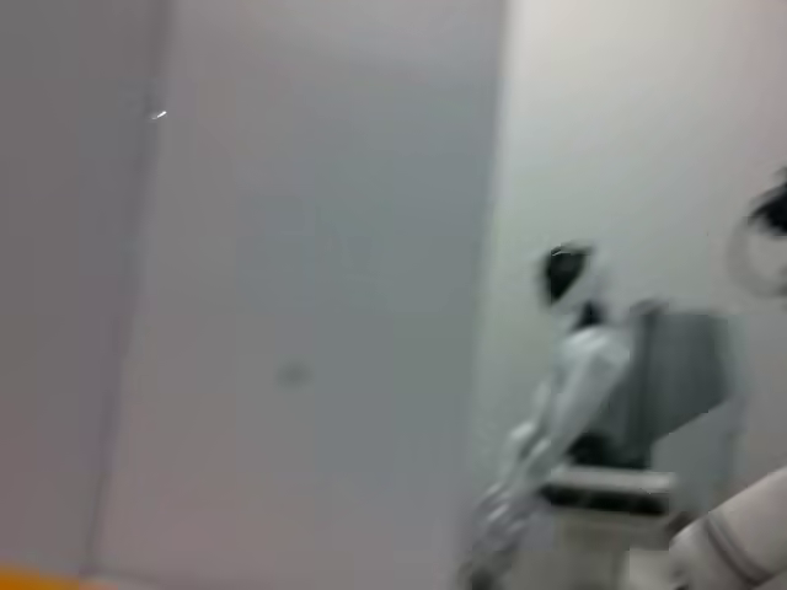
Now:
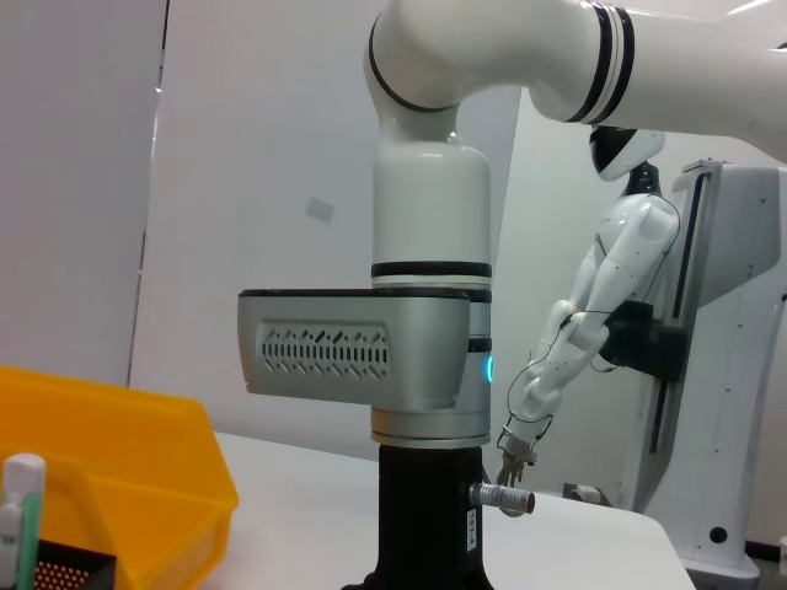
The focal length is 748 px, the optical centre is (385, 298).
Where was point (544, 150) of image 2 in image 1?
[496, 282]
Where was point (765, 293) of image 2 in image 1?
[712, 433]
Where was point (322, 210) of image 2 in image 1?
[295, 380]
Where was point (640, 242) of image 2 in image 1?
[592, 381]
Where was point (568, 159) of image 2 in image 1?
[519, 290]
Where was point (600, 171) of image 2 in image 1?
[552, 309]
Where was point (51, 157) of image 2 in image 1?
[29, 341]
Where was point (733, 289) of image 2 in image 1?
[683, 428]
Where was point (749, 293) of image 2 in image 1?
[698, 432]
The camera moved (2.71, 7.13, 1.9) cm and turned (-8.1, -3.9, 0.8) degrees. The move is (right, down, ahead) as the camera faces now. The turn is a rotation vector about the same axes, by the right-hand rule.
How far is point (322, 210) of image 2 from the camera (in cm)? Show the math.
Same point in image 1: (295, 380)
Lens distortion: small
Corrected for the turn = (295, 380) rotated by (8.1, 3.9, -0.8) degrees = (347, 275)
Disparity in y = 275 - 210 = 65 px
Pixels from centre = 275 - 298 = -23 px
Depth = (focal length × move down - pixels from centre × move ahead) / disparity = (748 × 7.13 - (-23) × 1.9) / 65 = (5333.24 - (-43.7)) / 65 = 5376.94 / 65 = 82.7 cm
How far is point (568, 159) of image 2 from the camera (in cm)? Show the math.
Same point in image 1: (519, 290)
Lens distortion: small
Corrected for the turn = (519, 290) rotated by (8.1, 3.9, -0.8) degrees = (573, 180)
Disparity in y = 180 - 159 = 21 px
Pixels from centre = 180 - 298 = -118 px
Depth = (focal length × move down - pixels from centre × move ahead) / disparity = (748 × 7.13 - (-118) × 1.9) / 21 = (5333.24 - (-224.2)) / 21 = 5557.44 / 21 = 264.6 cm
